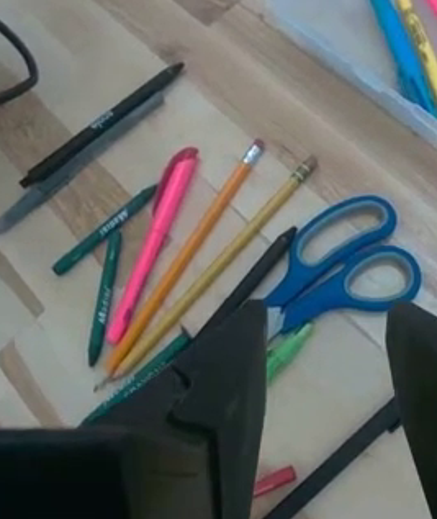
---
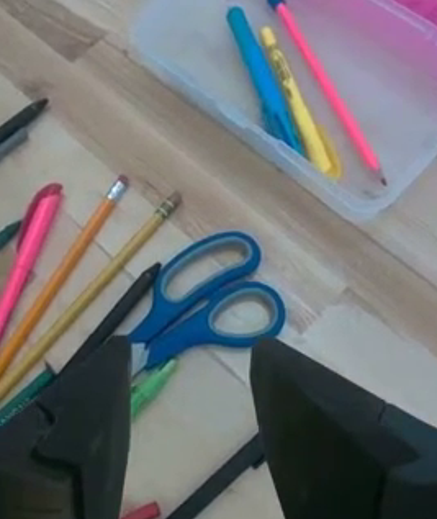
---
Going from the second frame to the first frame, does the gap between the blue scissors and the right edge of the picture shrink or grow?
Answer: Shrink.
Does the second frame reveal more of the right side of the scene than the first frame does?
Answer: Yes.
